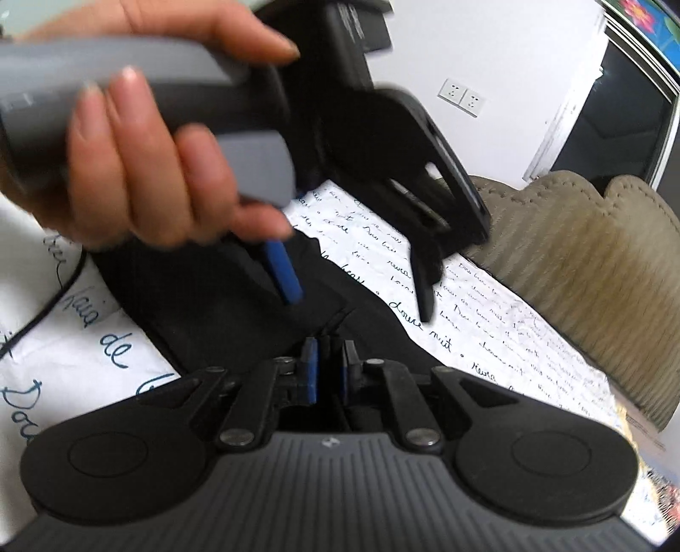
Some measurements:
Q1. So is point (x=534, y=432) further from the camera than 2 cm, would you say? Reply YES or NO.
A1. YES.

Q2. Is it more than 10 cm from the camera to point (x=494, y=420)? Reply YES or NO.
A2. NO.

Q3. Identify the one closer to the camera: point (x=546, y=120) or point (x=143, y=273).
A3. Point (x=143, y=273).

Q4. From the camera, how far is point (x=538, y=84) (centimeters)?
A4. 102.9 cm.

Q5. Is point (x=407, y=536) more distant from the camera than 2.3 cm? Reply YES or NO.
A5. YES.

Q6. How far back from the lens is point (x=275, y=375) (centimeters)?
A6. 9.1 cm.

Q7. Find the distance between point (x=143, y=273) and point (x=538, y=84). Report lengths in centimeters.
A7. 163.2 cm.

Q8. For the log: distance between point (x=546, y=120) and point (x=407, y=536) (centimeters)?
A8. 160.6 cm.

